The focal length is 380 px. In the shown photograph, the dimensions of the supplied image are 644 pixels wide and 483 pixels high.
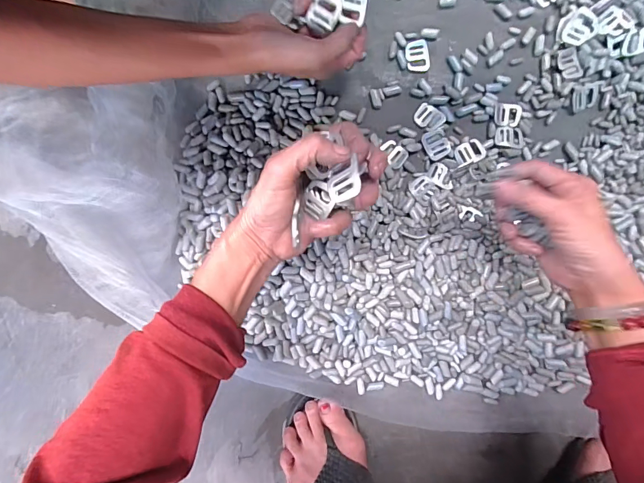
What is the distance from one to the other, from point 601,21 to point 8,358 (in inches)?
31.16

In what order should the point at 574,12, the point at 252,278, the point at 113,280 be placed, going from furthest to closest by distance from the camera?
1. the point at 574,12
2. the point at 113,280
3. the point at 252,278

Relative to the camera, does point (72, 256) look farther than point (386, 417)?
No

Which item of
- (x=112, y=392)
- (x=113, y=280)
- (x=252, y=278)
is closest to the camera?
(x=112, y=392)

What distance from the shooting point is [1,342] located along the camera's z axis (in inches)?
18.16

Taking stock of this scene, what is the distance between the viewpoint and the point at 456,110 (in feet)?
1.46

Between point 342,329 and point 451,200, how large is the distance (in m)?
0.20

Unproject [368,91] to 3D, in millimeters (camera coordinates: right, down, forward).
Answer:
(54, -175, 446)

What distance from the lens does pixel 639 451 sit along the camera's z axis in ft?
0.86

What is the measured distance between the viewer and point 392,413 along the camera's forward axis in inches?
17.51

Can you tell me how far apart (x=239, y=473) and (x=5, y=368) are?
316 mm

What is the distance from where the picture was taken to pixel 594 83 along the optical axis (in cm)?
43.7

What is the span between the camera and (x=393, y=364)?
0.44m

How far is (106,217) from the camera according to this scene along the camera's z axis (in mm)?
396

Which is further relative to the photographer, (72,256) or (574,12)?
(574,12)

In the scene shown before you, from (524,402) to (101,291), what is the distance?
482 mm

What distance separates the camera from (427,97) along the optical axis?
1.452 feet

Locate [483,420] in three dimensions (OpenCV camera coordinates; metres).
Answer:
(0.192, 0.213, 0.439)

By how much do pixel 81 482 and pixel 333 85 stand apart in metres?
0.43

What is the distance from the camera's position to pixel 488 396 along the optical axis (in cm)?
43.9

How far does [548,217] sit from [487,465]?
12.94 inches

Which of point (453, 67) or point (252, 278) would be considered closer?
point (252, 278)

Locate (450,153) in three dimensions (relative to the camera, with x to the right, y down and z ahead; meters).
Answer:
(0.151, -0.103, 0.445)
